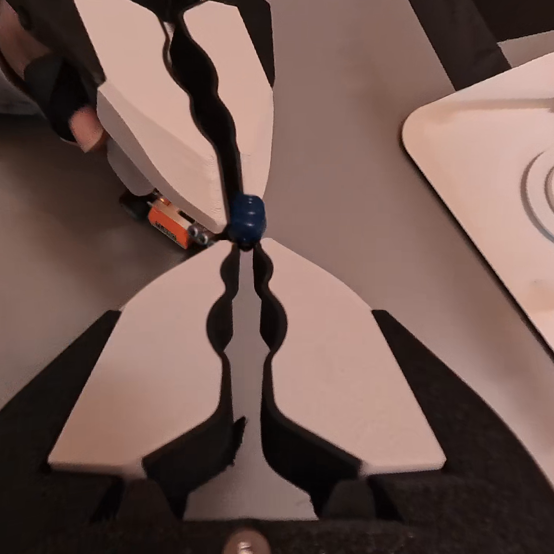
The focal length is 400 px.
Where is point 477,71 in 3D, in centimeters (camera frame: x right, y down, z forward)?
(15.2, -15.9, 32.1)

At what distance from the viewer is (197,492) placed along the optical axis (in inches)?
8.67

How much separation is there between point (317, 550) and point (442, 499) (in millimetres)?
22

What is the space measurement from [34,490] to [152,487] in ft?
0.057

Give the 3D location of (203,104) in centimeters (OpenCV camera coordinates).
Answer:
(-2.7, -6.1, 14.1)

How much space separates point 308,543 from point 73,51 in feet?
0.450

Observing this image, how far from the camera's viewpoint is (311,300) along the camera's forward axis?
0.100 metres

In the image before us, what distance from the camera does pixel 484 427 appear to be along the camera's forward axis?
0.238 feet

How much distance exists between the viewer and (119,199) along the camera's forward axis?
263mm

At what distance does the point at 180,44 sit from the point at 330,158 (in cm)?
16.7

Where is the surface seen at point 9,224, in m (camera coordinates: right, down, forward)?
(-0.191, -0.038, 0.274)

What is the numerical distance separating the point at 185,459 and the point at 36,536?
0.023 metres

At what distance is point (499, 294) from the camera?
0.856ft

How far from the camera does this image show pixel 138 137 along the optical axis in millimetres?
119

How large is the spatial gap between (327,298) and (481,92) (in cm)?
28.5

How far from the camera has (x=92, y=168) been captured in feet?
0.951

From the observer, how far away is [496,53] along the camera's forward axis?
1.070 feet

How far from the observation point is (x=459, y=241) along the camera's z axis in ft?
0.894
